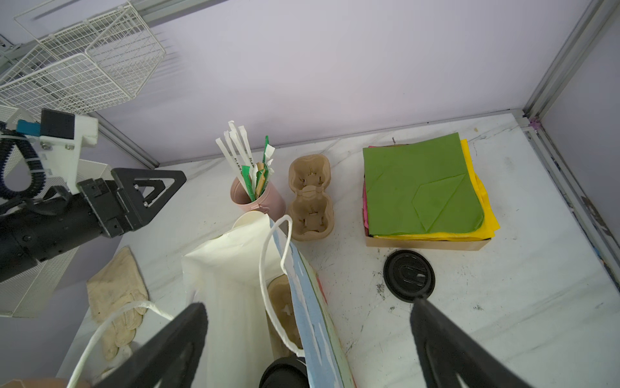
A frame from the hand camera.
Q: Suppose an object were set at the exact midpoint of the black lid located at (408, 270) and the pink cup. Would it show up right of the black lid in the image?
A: No
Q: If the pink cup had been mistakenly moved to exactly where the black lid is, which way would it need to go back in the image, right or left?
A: Left
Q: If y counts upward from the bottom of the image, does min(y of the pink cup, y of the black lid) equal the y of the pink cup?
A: No
